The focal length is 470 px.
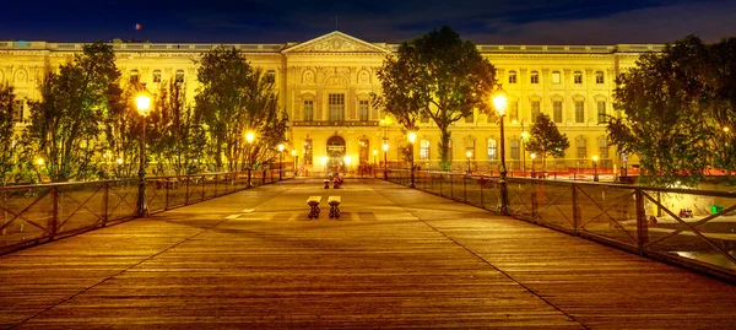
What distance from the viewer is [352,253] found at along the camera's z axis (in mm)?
7695

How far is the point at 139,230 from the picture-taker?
1058 centimetres

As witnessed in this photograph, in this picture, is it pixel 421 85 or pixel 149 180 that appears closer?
pixel 149 180

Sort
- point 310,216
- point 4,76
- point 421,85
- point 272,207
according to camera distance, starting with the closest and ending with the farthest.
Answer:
point 310,216 < point 272,207 < point 421,85 < point 4,76

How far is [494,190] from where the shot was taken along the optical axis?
1502 cm

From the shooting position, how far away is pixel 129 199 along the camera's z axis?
41.5ft

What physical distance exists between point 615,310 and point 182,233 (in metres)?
8.33

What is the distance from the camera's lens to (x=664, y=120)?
2806 cm

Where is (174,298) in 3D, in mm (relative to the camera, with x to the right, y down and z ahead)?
(-2091, 1447, 5055)

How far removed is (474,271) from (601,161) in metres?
67.8

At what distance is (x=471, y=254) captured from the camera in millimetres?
7562

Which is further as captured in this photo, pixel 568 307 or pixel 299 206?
pixel 299 206

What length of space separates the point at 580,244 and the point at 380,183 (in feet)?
92.7

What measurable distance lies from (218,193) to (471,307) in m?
18.8

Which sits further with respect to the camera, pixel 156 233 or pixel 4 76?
pixel 4 76

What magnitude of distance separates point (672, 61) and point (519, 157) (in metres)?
37.3

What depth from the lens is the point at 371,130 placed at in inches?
2498

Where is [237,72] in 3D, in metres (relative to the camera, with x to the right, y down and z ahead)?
(-10.19, -7.18, 36.44)

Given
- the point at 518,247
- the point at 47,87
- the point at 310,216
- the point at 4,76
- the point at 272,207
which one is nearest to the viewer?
the point at 518,247

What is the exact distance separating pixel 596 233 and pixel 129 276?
25.7 feet

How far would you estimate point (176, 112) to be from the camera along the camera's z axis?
33688 mm

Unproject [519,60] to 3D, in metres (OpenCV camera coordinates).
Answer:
(21.92, -15.09, 67.56)

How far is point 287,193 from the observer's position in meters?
24.5
